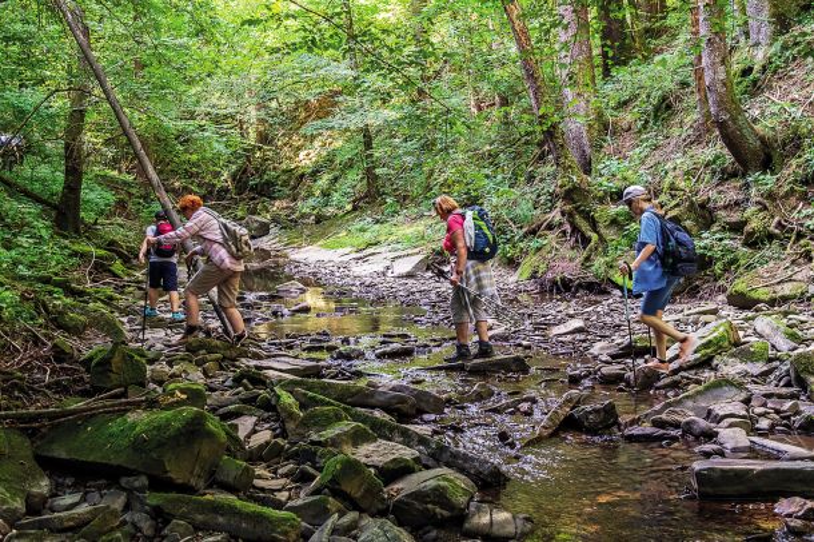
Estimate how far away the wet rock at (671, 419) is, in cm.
569.9
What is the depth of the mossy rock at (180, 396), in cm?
479.7
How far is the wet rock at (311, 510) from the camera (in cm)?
379.1
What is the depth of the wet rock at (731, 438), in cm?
513.7
